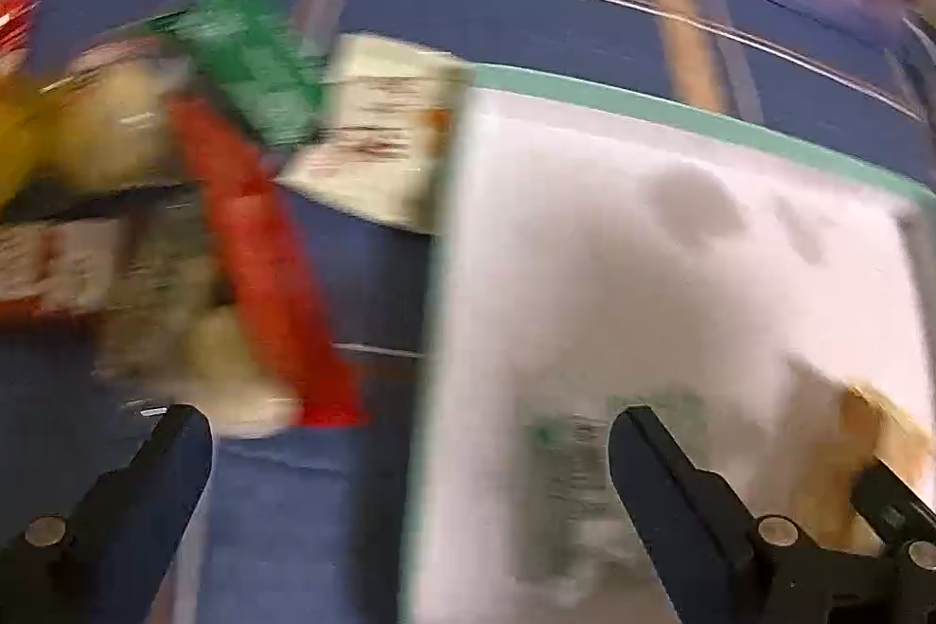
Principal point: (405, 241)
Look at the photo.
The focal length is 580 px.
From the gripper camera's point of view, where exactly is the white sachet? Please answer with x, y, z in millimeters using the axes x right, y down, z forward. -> (-11, -55, 232)
